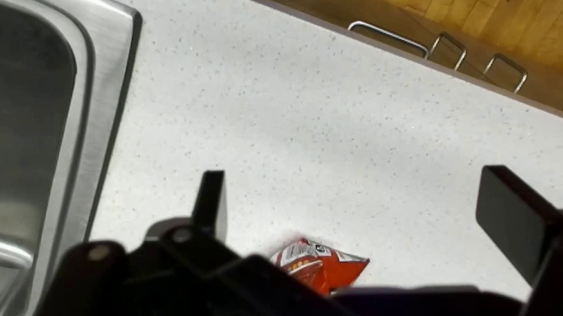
Where along the depth axis is point (20, 22), counting from the camera?
523 mm

Tell me the distance from the viewpoint to point (375, 128).
474 mm

how far away is point (513, 21) from the camera in this shot
1291 mm

Tell me which of point (284, 70) and point (111, 218) sits nearer to the lens.
point (284, 70)

